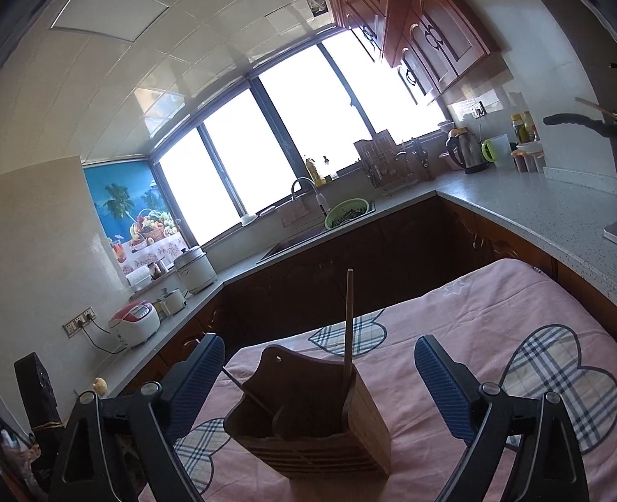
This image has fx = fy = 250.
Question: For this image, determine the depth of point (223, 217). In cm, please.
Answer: 235 centimeters.

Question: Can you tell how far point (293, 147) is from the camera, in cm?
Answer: Estimated at 200 centimeters.

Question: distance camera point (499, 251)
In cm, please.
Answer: 63 centimeters.

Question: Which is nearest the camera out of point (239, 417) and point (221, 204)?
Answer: Point (239, 417) is nearer.

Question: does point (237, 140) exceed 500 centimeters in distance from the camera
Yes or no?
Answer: no

